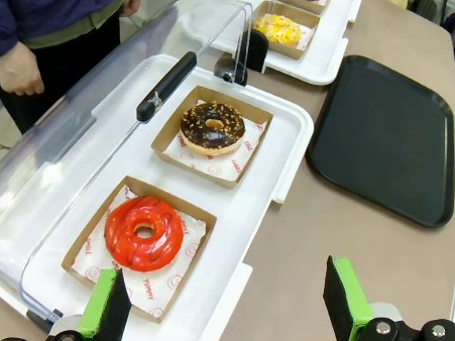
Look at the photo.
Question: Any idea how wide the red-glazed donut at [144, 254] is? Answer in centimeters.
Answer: 9.1 cm

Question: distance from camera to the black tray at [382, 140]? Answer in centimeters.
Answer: 57.4 cm

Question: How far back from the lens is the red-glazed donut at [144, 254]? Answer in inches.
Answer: 15.6 in

